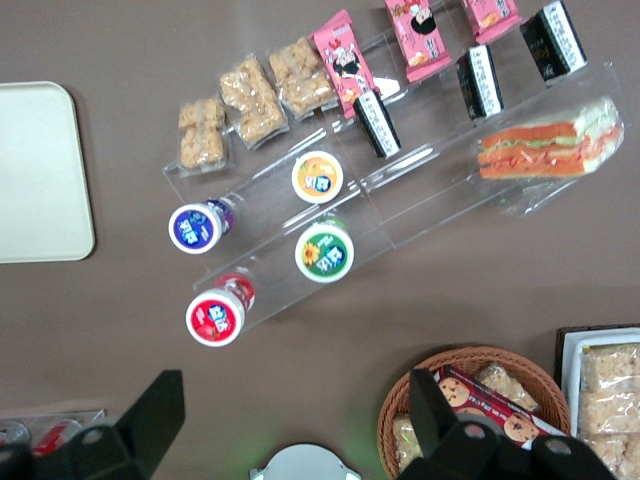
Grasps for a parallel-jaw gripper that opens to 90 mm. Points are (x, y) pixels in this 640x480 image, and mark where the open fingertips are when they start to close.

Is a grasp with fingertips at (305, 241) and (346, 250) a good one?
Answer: No

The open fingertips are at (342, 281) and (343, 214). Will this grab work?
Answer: Yes

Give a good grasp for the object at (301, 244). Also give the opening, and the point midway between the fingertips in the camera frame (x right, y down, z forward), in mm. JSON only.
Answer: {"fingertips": [[288, 243], [361, 252]], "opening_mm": 75, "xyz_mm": [1, 8, 392]}

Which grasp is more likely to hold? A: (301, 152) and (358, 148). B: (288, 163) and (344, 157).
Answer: B

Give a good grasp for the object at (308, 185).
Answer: [[287, 181], [350, 179]]

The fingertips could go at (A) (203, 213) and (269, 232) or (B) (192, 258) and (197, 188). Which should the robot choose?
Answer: B

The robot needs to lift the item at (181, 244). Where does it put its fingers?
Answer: [[189, 196], [216, 254]]

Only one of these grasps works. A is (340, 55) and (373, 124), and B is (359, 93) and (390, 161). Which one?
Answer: B

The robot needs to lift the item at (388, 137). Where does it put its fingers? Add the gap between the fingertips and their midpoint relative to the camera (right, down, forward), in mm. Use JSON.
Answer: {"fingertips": [[355, 138], [395, 117]], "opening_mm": 53, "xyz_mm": [60, -134, 454]}

